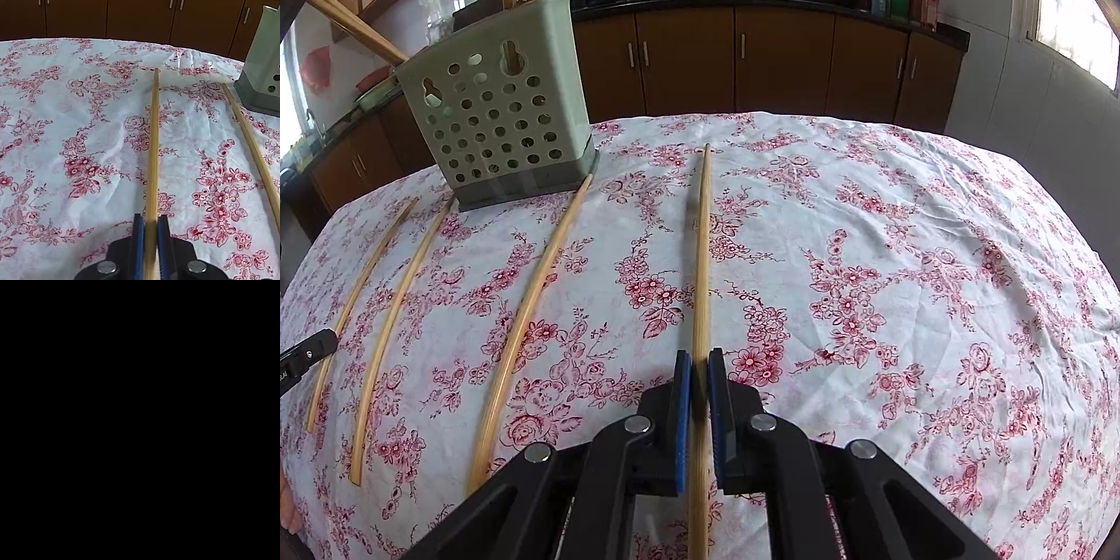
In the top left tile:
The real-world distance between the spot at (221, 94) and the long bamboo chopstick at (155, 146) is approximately 11.5 centimetres.
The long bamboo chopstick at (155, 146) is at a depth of 16.3 centimetres.
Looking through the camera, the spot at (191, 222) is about 12.7 centimetres away.
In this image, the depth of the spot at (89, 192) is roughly 13.4 centimetres.
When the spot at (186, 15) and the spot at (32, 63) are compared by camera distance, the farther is the spot at (186, 15).
